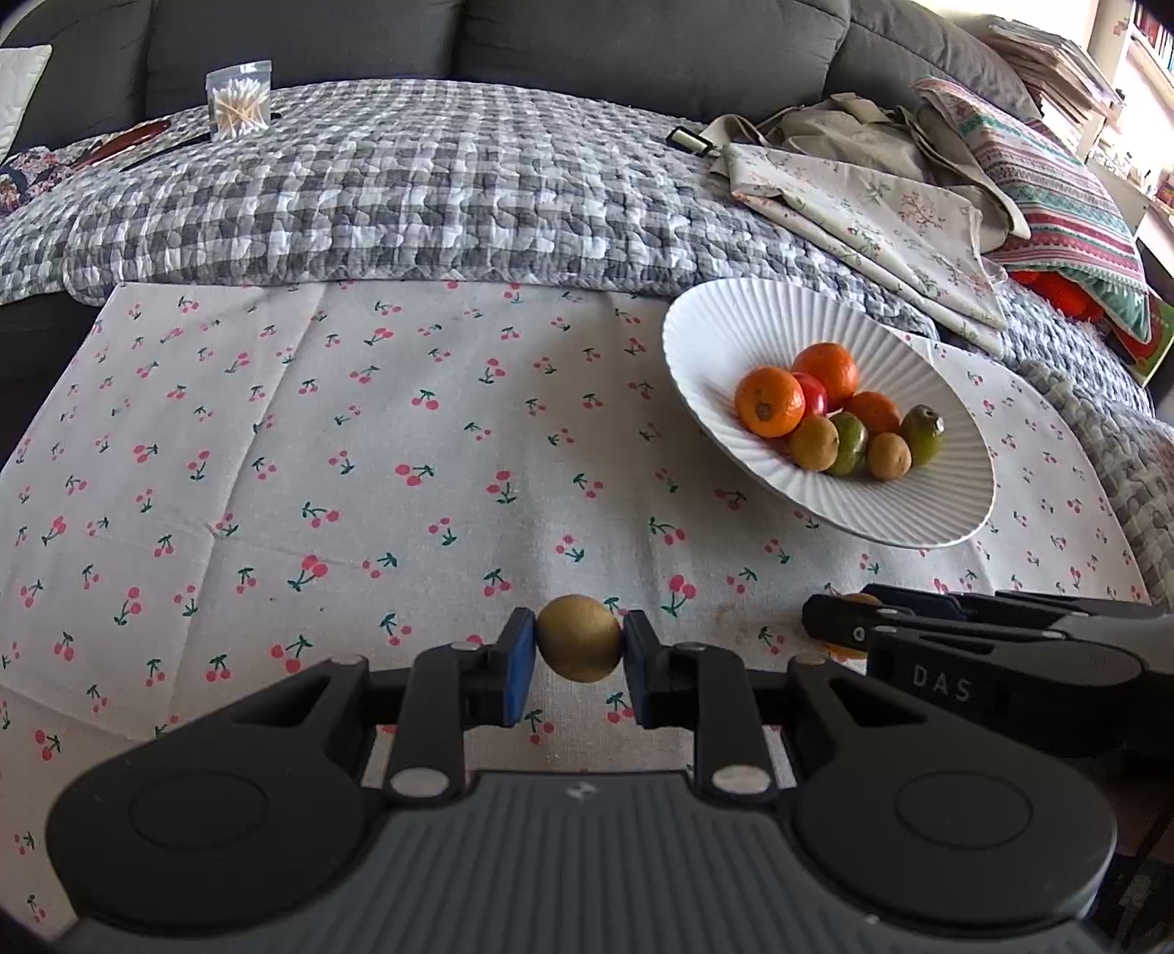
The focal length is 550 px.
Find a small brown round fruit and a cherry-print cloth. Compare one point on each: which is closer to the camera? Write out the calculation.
Small brown round fruit: at (580, 643), depth ≈ 13.6 cm
Cherry-print cloth: at (250, 485), depth ≈ 22.2 cm
Depths: 13.6 < 22.2
Closer to the camera: small brown round fruit
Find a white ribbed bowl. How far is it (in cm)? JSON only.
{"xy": [731, 326], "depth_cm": 31.5}
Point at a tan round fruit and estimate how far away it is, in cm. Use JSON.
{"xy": [890, 459], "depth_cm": 25.7}
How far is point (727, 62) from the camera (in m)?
0.595
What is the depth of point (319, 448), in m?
0.242
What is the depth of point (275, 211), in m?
0.301
